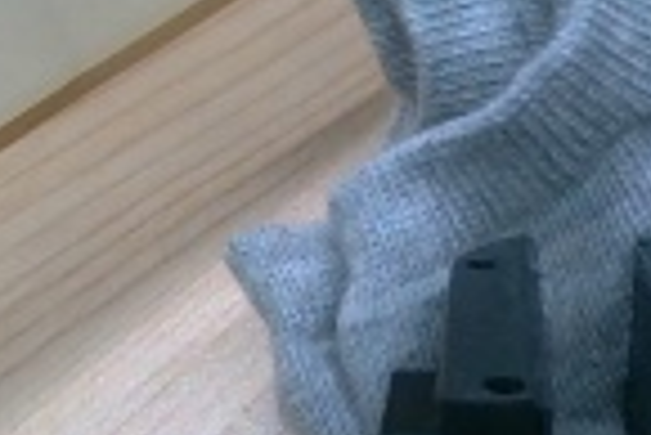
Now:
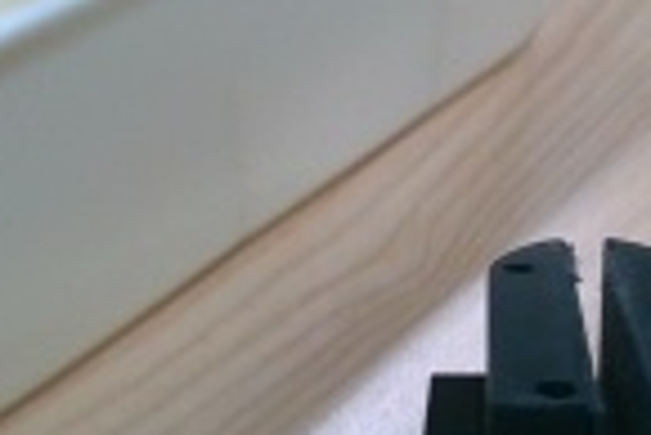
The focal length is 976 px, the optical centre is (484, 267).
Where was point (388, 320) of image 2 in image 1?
out of view
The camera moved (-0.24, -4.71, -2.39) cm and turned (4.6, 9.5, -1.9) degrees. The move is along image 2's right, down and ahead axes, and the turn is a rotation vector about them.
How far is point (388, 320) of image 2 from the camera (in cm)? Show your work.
In image 1: out of view, so can't triangulate
Estimated depth ≈ 19.4 cm
